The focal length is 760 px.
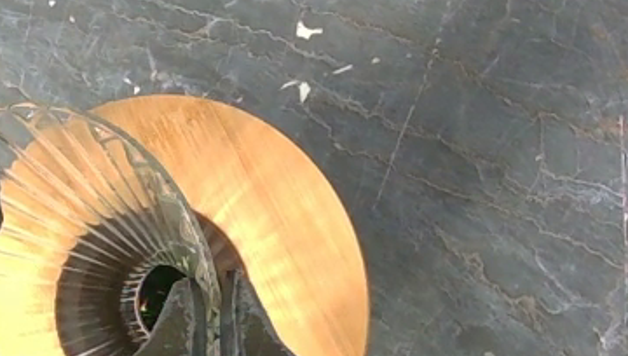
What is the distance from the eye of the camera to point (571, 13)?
29.5 cm

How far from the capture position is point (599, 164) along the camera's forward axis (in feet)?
0.932

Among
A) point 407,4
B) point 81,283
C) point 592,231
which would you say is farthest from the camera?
point 407,4

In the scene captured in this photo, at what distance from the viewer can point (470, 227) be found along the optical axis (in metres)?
0.287

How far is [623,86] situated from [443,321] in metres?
0.107

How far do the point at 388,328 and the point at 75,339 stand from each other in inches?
4.99

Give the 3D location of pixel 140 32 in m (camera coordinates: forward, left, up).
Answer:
(0.323, 0.076, 0.063)

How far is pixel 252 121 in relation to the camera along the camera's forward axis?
20.8 centimetres

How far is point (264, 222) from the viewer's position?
0.202 metres

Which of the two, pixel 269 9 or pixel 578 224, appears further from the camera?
pixel 269 9

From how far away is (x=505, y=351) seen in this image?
27.8 cm

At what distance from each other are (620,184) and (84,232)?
19.1 cm

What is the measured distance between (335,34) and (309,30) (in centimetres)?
1.1

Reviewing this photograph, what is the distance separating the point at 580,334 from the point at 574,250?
0.030 m

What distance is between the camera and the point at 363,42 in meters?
0.306

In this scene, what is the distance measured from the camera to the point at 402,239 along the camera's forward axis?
290mm

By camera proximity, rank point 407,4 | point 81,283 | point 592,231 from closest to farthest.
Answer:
point 81,283, point 592,231, point 407,4

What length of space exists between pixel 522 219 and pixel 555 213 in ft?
0.038

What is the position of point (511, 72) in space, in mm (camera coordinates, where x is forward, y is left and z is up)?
(295, -73, 39)

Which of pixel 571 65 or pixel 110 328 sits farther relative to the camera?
pixel 571 65

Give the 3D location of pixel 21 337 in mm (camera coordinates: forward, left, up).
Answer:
(193, 78, -43)

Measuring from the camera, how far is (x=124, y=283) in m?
0.202
